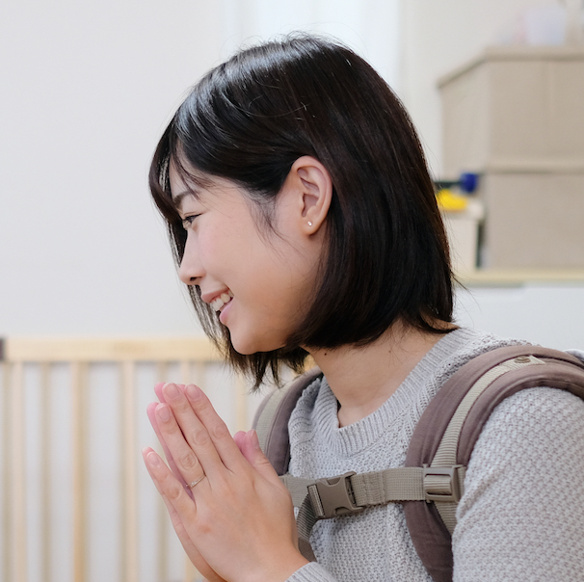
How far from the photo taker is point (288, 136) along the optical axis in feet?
2.81

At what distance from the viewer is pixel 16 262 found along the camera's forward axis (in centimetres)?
272

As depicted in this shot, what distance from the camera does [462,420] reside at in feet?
2.54

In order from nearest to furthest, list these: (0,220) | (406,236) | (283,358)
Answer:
(406,236)
(283,358)
(0,220)

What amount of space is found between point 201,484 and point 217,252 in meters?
0.21

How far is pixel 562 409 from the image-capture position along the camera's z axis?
0.76m

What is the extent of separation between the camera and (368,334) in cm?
90

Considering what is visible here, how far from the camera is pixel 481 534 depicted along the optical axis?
2.38ft

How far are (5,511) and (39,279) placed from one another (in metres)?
0.64

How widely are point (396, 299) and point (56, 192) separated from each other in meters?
2.03

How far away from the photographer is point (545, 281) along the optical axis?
2.65 m

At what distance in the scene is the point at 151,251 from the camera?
110 inches

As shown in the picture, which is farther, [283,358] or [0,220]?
[0,220]

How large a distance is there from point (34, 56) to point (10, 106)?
0.50 feet

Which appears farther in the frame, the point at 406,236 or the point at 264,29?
the point at 264,29

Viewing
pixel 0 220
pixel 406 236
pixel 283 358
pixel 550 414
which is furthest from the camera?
pixel 0 220

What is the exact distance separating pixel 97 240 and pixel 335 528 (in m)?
2.00

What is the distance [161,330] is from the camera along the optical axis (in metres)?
2.77

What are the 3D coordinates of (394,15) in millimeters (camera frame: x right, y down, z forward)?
(267, -725, 2769)

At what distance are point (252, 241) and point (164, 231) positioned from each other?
1915 millimetres

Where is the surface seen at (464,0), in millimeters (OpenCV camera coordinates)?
(471, -800, 2916)

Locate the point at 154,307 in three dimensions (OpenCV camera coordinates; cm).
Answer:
(-38, 5, 278)
